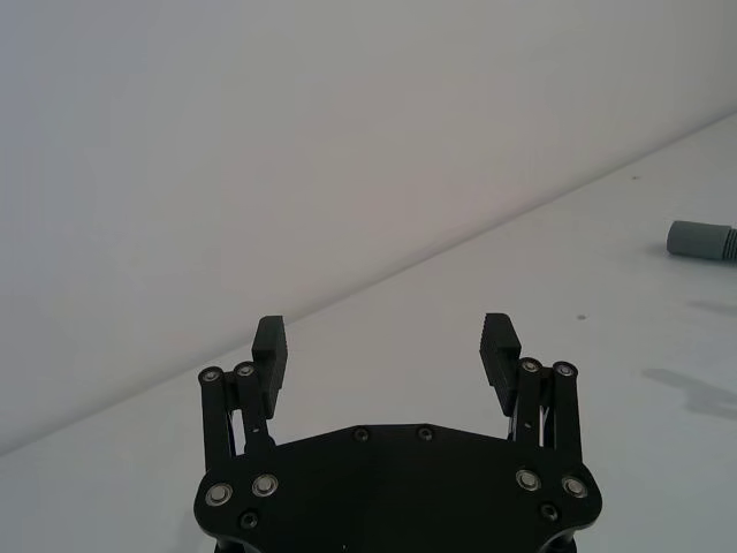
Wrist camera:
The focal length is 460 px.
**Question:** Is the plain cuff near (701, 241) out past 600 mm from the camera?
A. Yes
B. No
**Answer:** B.

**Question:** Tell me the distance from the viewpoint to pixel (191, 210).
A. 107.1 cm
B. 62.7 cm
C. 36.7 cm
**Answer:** C.

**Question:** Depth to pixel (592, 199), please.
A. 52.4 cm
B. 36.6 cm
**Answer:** A.

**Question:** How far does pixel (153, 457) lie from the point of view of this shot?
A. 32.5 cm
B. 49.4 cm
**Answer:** A.

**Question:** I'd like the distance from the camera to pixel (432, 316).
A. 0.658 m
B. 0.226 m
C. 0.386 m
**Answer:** C.

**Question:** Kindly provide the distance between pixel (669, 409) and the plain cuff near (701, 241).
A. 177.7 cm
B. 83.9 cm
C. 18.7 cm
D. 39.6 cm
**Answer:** C.

